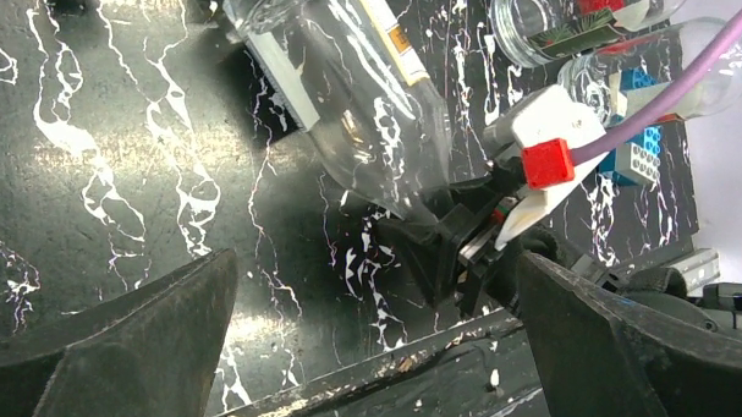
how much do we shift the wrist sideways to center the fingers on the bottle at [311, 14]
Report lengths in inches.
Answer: Left by 1.5 in
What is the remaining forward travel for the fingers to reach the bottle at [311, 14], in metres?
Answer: Approx. 0.162 m
